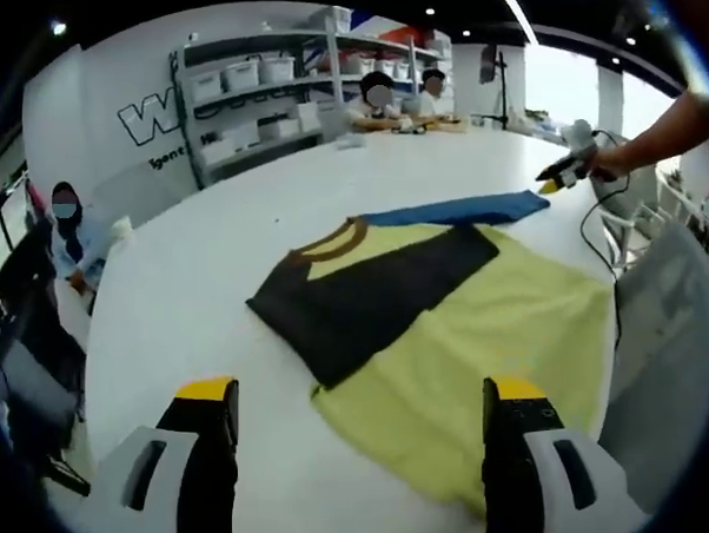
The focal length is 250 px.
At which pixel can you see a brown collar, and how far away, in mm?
(335, 239), 387 mm

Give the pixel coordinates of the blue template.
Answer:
(459, 209)

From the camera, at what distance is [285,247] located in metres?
0.395

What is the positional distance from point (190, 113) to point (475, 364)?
2139 millimetres

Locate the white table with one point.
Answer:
(187, 294)

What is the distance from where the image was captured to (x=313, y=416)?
0.591ft

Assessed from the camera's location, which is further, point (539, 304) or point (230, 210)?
point (230, 210)

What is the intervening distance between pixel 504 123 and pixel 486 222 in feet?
6.675

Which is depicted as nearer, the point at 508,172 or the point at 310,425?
the point at 310,425

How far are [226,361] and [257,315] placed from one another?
69 mm

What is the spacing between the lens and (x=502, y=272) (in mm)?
287

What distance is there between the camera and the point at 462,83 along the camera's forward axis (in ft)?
12.300

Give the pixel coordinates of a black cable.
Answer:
[583, 222]

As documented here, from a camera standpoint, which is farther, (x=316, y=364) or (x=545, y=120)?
(x=545, y=120)

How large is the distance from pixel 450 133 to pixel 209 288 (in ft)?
4.545

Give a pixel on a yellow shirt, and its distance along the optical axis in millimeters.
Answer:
(494, 340), 211 millimeters

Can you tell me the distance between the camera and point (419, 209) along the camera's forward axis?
17.51 inches

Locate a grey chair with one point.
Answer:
[670, 340]

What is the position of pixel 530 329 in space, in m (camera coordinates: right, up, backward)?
(0.186, -0.066, -0.211)

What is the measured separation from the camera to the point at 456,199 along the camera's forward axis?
47.1 centimetres

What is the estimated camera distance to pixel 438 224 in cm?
39.6

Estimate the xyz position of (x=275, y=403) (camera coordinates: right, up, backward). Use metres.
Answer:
(-0.071, -0.122, -0.191)

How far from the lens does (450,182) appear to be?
558 millimetres
